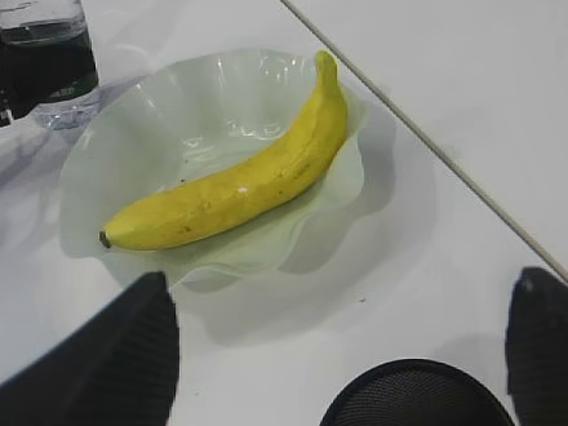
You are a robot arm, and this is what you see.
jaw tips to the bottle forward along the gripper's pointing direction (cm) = 38.3
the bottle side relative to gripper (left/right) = left
